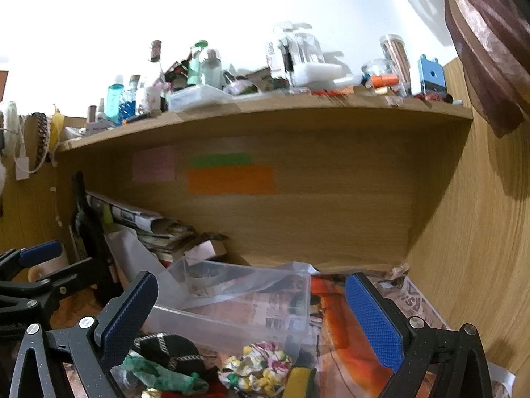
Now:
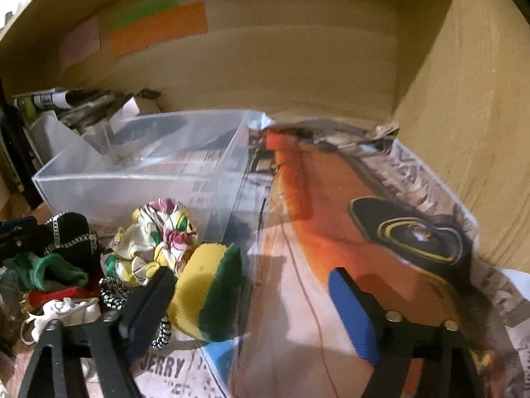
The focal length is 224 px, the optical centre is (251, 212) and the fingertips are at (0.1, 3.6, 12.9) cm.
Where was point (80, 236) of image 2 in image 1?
[190, 355]
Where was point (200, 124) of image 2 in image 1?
[263, 273]
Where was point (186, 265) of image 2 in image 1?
[288, 380]
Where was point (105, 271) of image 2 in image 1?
[226, 382]
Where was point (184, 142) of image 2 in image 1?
[251, 284]
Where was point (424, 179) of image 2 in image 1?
[425, 308]
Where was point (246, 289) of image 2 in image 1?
[316, 389]
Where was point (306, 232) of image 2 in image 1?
[346, 356]
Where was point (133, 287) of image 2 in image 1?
[250, 392]
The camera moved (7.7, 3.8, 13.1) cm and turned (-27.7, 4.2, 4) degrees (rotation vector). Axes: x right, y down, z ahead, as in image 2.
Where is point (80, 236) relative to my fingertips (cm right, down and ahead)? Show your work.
In image 1: (190, 355)
Lens distortion: too large to triangulate
Depth by eye ≈ 16.7 cm
Right of the camera ≈ -16.4 cm
Down from the camera ≈ 2.3 cm
Offset = (right, down, depth) - fingertips = (-16.4, 2.3, 16.7) - (0.1, 3.6, 12.9) = (-16.5, -1.3, 3.8) cm
Would closing now pinch that exact spot? no
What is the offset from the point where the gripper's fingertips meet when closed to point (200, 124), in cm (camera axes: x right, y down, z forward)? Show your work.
In image 1: (263, 273)
Lens distortion: too large to triangulate
Depth by eye ≈ 28.7 cm
Right of the camera ≈ -7.1 cm
Down from the camera ≈ -12.1 cm
Offset = (right, down, depth) - fingertips = (-7.1, -12.1, 28.7) - (0.1, 3.6, 12.9) = (-7.2, -15.7, 15.8) cm
Would closing now pinch that exact spot? no
